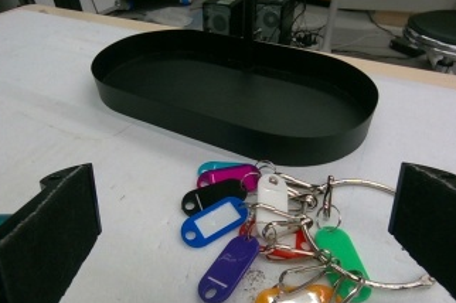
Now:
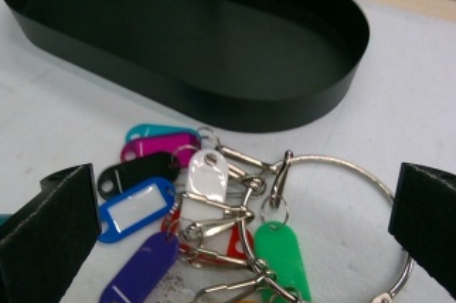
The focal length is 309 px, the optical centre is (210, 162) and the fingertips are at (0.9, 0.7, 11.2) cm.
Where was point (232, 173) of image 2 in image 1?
[289, 192]
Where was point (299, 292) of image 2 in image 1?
[360, 274]
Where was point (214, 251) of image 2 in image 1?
[288, 245]
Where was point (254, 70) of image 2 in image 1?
[289, 121]
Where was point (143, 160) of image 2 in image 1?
[216, 186]
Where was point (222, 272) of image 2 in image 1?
[294, 265]
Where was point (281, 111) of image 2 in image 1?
[318, 146]
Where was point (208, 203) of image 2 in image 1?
[276, 212]
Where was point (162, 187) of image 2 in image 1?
[235, 204]
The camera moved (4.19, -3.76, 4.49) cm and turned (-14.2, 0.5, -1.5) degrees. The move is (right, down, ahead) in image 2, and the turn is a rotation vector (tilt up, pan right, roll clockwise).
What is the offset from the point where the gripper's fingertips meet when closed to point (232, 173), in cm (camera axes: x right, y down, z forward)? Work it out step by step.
In image 1: (289, 192)
Lens distortion: small
With the camera's turn undone = (289, 192) rotated by (14.2, -0.5, 1.5) degrees = (287, 117)
Disparity in y = 117 − 173 = -56 px
Pixels from centre = 117 − 162 = -45 px
Depth = (focal length × move down − pixels from centre × move ahead) ÷ disparity = (309 × (-3.76) − (-45) × 4.49) ÷ (-56) = (-1161.84 − (-202.05)) ÷ (-56) = -959.79 ÷ (-56) = 17.1 cm
Right of the camera = (x − centre x) × depth ÷ focal length = (232 − 210) × 17.1 ÷ 309 = 1.2 cm
Down from the camera = (y − centre y) × depth ÷ focal length = (173 − 162) × 17.1 ÷ 309 = 0.6 cm
From the fingertips = (right, down, depth) − fingertips = (1.2, 0.6, 17.1) − (0.9, 0.7, 11.2) = (0.3, -0.1, 5.9) cm
Between the fingers? no
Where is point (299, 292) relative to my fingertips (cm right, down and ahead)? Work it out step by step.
In image 1: (360, 274)
Lens distortion: small
With the camera's turn undone = (360, 274) rotated by (14.2, -0.5, 1.5) degrees = (347, 196)
Disparity in y = 196 − 292 = -96 px
Pixels from centre = 196 − 162 = 34 px
Depth = (focal length × move down − pixels from centre × move ahead) ÷ disparity = (309 × (-3.76) − 34 × 4.49) ÷ (-96) = (-1161.84 − 152.66) ÷ (-96) = -1314.5 ÷ (-96) = 13.7 cm
Right of the camera = (x − centre x) × depth ÷ focal length = (299 − 210) × 13.7 ÷ 309 = 3.9 cm
Down from the camera = (y − centre y) × depth ÷ focal length = (292 − 162) × 13.7 ÷ 309 = 5.8 cm
From the fingertips = (right, down, depth) − fingertips = (3.9, 5.8, 13.7) − (0.9, 0.7, 11.2) = (3.0, 5.1, 2.5) cm
Between the fingers? no
